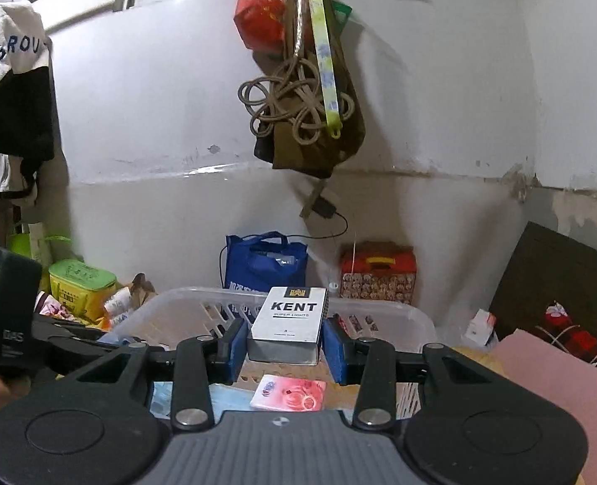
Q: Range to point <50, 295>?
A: 82.9 cm from the camera.
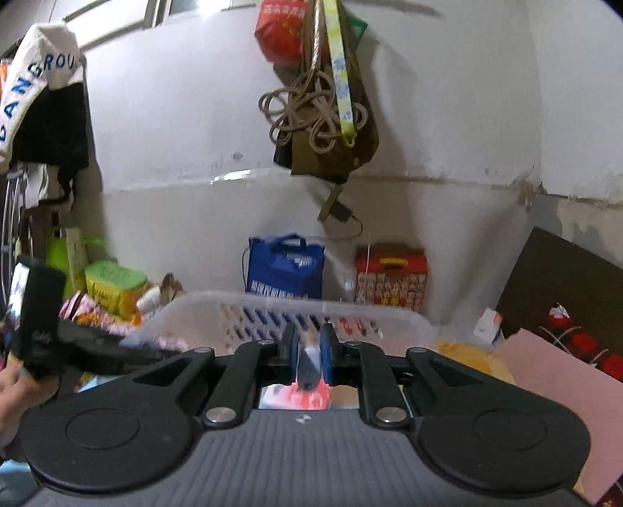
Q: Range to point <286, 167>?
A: 76.2 cm from the camera.
